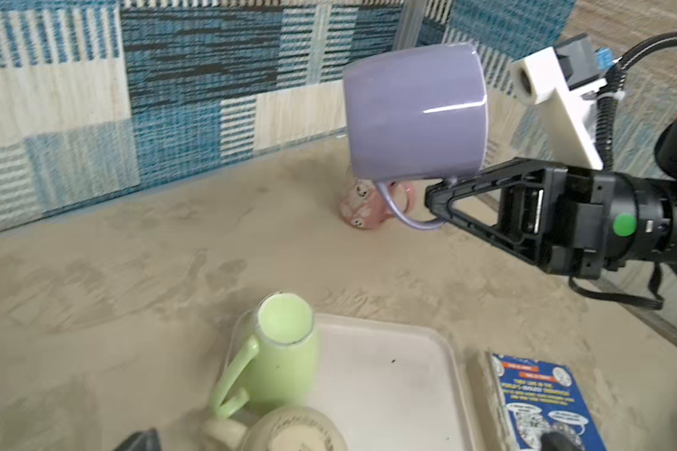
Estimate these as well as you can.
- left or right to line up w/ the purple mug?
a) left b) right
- b) right
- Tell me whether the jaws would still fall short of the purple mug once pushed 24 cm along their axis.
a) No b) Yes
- a) No
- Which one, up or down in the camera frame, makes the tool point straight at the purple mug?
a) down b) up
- b) up
